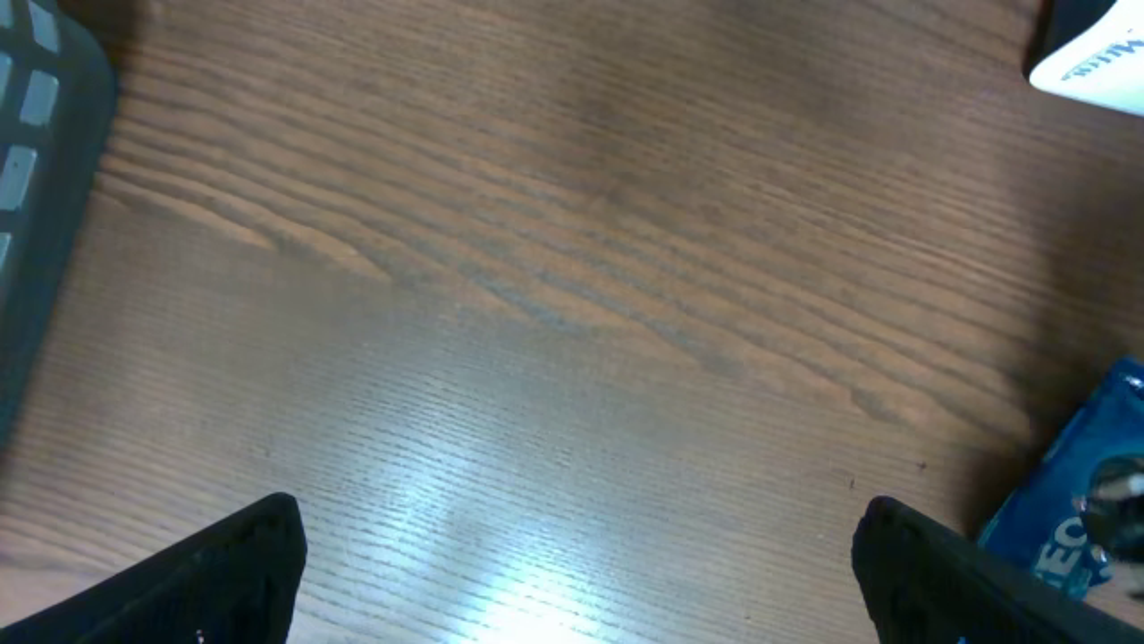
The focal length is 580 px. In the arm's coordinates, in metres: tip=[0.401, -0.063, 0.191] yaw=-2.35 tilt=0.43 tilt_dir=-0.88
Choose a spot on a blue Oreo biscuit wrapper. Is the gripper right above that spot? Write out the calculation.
Blue Oreo biscuit wrapper: at (1034, 530)
Where the gripper would land: (556, 377)
Gap right in the picture ≈ 0.236 m
Gap up in the picture ≈ -0.071 m
Picture right, in the arm's axes = (cos(yaw), sin(yaw)) = (cos(-2.35), sin(-2.35)) = (-0.703, -0.711)
Picture up, in the arm's axes = (-sin(yaw), cos(yaw)) = (0.711, -0.703)
Move = gap right · picture right + gap up · picture up = 0.236 · (-0.703, -0.711) + (-0.071) · (0.711, -0.703) = (-0.216, -0.118) m
Goal = tip + move = (0.401, -0.063) + (-0.216, -0.118) = (0.185, -0.181) m
Length of the move = √((-0.216)² + (-0.118)²) = 0.246 m
Lined up (within 0.02 m)? 0.246 ≥ 0.02, so no
